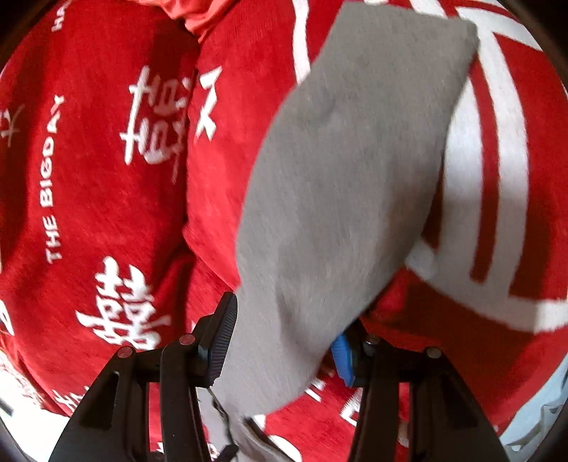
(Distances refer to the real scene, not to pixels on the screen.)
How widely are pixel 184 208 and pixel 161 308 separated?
6.66 inches

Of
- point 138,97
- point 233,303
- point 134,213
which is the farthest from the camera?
point 134,213

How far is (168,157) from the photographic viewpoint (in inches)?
10.09

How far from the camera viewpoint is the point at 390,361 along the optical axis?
0.202 ft

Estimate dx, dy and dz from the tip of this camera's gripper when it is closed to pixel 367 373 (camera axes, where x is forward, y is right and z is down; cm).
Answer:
(-6.6, 3.1, 1.0)

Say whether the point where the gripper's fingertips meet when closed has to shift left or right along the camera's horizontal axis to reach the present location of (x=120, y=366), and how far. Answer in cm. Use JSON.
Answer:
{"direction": "left", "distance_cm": 6.0}

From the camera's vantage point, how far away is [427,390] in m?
0.048

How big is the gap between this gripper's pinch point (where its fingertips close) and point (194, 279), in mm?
239

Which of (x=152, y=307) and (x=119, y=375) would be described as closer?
(x=119, y=375)

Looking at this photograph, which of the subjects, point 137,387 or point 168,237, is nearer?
point 137,387

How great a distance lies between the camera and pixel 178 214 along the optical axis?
0.295m

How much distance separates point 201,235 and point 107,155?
0.584ft

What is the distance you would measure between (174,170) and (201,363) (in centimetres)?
27.2

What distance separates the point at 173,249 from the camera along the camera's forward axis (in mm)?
307

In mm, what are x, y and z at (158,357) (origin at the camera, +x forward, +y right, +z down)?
(70, -48, 47)

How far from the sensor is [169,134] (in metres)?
0.244

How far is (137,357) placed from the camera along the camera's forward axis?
0.218 ft

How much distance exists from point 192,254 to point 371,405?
0.321 metres

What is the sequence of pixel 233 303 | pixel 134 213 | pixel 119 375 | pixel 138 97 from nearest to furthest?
pixel 119 375, pixel 233 303, pixel 138 97, pixel 134 213

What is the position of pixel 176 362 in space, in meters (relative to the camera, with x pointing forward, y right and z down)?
(0.063, -0.036, 0.043)

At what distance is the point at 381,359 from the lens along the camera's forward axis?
0.208 ft

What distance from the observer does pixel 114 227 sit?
246mm

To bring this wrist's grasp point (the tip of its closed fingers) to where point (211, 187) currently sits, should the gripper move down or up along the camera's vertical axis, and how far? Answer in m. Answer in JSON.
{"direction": "up", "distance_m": 0.096}

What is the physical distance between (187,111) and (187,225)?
0.548 feet

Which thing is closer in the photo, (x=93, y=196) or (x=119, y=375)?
(x=119, y=375)

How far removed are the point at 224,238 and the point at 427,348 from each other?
0.213 meters

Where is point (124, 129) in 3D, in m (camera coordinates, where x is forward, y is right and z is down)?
(0.202, -0.197, -0.143)
